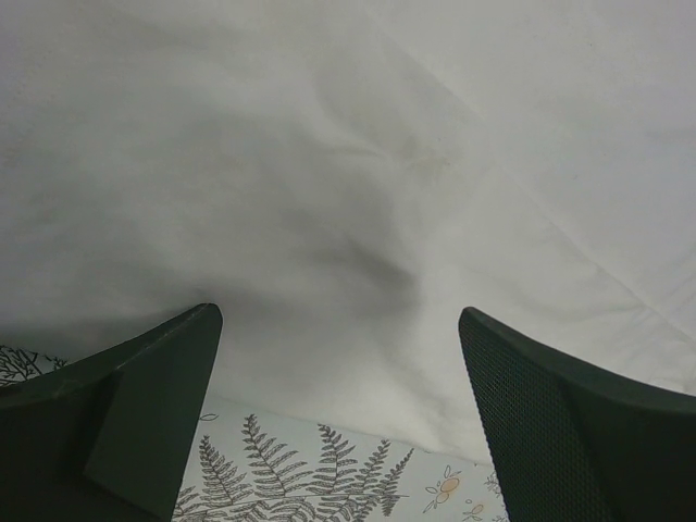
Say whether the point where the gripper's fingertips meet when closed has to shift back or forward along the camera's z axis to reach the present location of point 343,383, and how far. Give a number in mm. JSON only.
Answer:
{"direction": "forward", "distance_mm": 39}

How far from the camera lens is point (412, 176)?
0.16m

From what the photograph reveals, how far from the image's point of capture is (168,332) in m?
0.11

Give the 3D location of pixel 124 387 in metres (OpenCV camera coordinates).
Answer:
(-0.044, 0.025, 0.086)

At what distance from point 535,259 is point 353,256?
95 millimetres

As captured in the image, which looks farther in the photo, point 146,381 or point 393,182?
point 393,182

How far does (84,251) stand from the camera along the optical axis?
0.426ft

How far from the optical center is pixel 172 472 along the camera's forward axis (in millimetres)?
112

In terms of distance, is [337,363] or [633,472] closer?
[633,472]

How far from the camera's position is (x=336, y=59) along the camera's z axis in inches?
5.31

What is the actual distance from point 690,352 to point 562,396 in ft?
0.98

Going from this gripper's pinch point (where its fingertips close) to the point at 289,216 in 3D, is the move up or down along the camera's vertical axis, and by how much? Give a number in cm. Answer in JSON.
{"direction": "up", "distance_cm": 3.5}

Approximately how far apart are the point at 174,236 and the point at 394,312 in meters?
0.09

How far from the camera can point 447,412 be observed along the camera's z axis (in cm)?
22.3

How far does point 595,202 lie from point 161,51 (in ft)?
0.64

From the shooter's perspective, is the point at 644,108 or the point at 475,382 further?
the point at 644,108

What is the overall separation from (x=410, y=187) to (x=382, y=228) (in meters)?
0.02

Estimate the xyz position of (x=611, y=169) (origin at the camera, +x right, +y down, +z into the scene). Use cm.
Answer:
(12.7, -4.5, 19.8)

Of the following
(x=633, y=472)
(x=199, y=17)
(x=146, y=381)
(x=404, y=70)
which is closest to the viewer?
(x=633, y=472)

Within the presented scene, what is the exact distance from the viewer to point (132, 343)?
10.5cm

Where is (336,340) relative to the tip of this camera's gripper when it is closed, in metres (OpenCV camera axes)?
(0.000, 0.014, 0.029)

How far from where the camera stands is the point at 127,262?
0.14 meters

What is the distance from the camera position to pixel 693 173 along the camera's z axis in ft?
0.72

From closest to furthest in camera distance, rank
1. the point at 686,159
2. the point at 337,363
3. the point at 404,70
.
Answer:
1. the point at 404,70
2. the point at 337,363
3. the point at 686,159

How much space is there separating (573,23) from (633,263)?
13.6cm

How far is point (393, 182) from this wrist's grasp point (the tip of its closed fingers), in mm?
54

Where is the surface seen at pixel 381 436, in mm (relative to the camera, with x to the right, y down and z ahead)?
(21, 85, 211)
